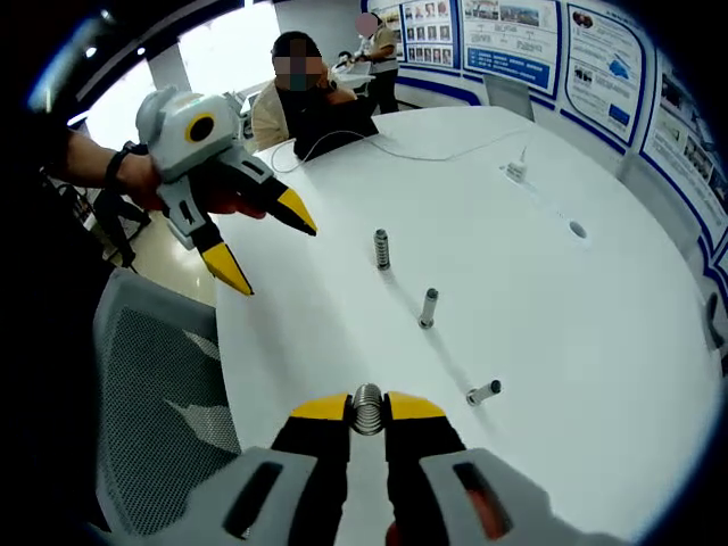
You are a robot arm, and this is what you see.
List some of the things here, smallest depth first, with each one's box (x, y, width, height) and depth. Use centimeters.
metal bolt: [466, 380, 36, 26]; 18.5 cm
metal bolt: [419, 288, 20, 41]; 23.5 cm
black laptop: [293, 97, 85, 63]; 48.1 cm
gray mesh chair: [241, 92, 19, 47]; 163.8 cm

